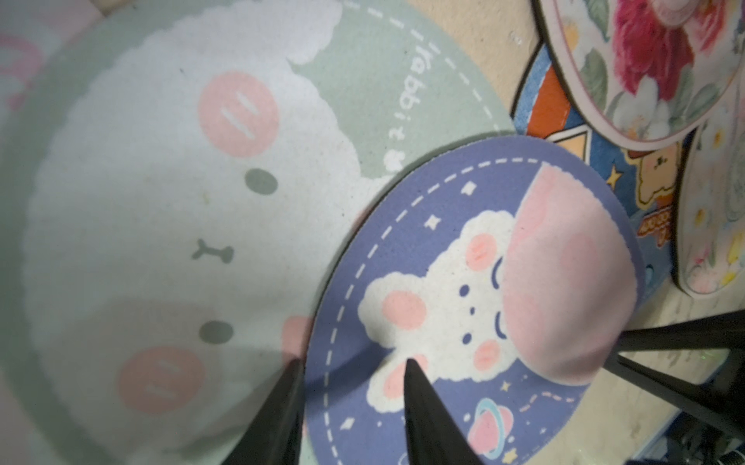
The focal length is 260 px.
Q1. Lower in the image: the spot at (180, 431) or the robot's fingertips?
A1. The spot at (180, 431).

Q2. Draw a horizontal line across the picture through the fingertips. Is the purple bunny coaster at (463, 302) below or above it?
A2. Above.

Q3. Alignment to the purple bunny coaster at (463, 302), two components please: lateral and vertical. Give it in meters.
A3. 0.043 metres right / 0.009 metres up.

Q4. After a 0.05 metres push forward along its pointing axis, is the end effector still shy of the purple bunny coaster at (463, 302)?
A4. No.

